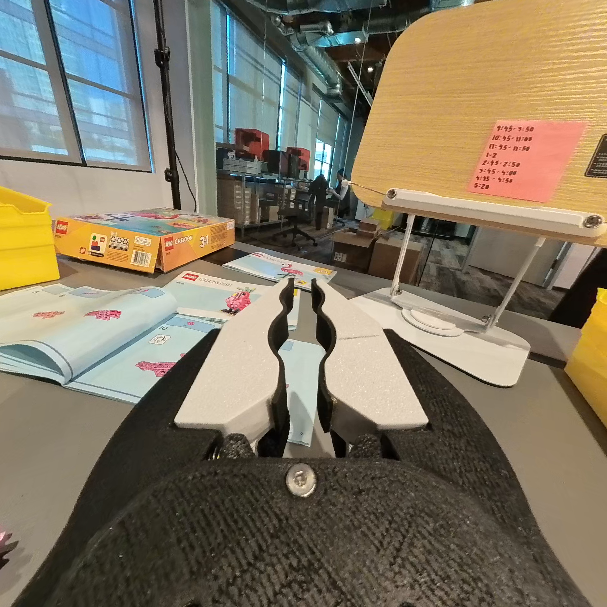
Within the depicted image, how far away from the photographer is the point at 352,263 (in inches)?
123.65

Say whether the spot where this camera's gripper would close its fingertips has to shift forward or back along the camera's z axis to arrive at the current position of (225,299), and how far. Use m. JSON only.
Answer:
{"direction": "forward", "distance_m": 0.210}

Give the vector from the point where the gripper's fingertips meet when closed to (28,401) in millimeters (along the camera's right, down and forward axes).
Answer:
(-200, 86, 33)

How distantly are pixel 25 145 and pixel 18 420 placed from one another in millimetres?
3174

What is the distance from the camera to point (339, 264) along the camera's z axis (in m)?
3.195

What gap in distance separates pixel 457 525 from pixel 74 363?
26.0cm

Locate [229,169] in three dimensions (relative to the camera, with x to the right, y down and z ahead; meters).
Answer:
(-1.000, -1.806, 3.436)

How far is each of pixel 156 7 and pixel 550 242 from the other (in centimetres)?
424.7

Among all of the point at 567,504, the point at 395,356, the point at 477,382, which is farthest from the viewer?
the point at 477,382

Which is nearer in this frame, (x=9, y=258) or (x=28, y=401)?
(x=28, y=401)

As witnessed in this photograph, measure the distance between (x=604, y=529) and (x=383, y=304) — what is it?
29.5 cm

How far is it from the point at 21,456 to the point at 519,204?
46.7 centimetres

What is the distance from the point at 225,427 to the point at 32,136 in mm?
3359

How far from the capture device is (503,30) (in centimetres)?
28.0

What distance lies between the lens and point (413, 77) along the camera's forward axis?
32.8 centimetres

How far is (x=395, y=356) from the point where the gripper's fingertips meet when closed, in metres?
0.082

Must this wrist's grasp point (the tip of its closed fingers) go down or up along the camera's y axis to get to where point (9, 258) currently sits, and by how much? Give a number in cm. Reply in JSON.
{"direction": "up", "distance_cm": 4.1}

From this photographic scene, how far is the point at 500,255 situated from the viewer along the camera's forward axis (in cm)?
352.4

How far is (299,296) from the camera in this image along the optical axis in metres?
0.405

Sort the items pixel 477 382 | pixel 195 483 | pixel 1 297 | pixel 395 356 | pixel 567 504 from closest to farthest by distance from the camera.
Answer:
pixel 195 483
pixel 395 356
pixel 567 504
pixel 477 382
pixel 1 297

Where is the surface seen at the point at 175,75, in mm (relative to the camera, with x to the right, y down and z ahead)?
(-1378, -2451, 2737)

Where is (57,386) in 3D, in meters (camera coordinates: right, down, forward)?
(-0.194, 0.066, 0.201)

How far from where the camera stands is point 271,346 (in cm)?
9.0

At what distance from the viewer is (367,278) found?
1.768 feet

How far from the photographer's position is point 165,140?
305.7 centimetres

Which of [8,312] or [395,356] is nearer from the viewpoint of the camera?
[395,356]

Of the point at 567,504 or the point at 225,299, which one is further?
the point at 225,299
